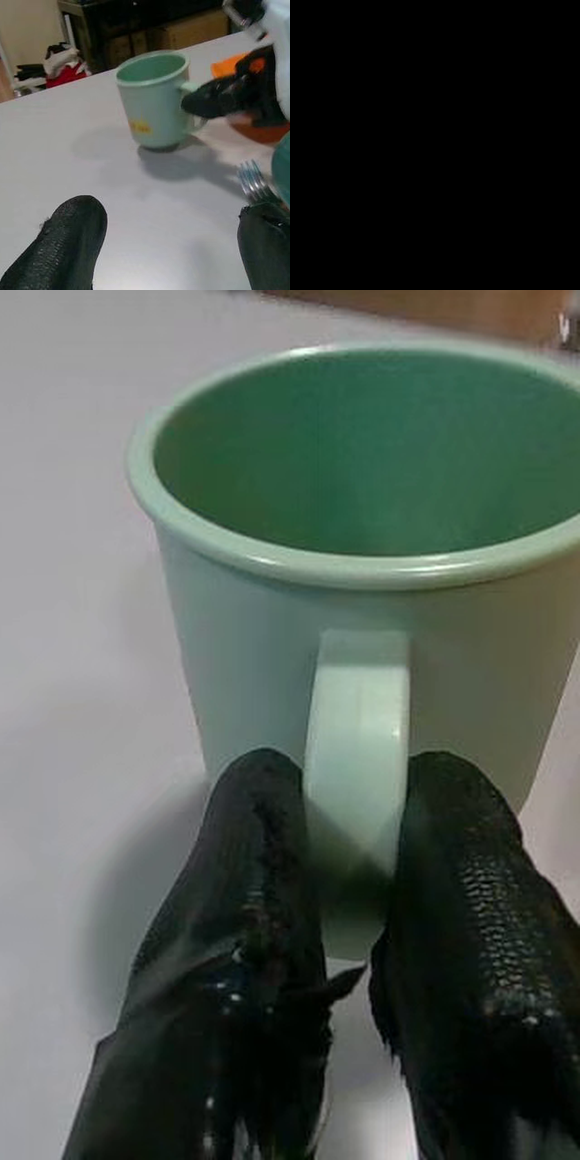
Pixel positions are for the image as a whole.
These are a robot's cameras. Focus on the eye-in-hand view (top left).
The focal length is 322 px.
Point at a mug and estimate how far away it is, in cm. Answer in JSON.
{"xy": [156, 99], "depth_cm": 33.2}
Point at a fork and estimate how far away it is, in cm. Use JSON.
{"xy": [253, 179], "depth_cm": 30.6}
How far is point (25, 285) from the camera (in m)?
0.06
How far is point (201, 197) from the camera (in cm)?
30.8
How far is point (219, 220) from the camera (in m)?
0.28
